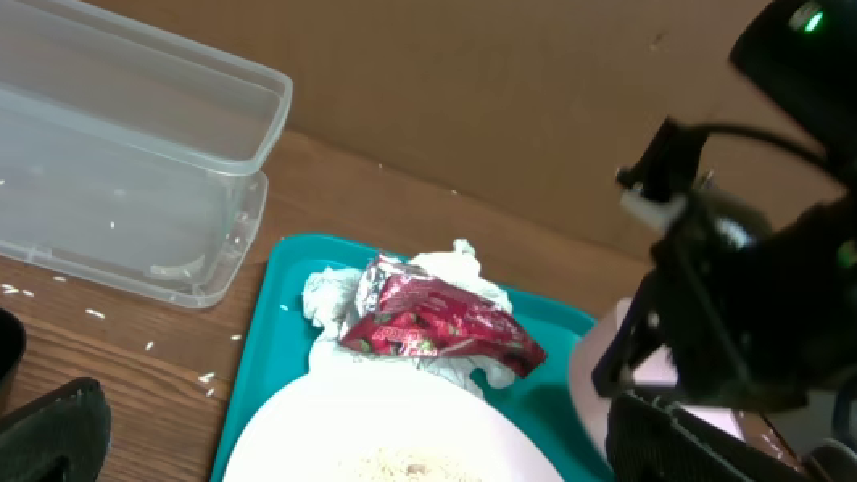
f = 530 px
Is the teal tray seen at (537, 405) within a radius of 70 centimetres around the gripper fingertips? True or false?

true

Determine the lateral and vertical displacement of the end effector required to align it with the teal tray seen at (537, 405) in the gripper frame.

right by 12.0 centimetres; down by 19.7 centimetres

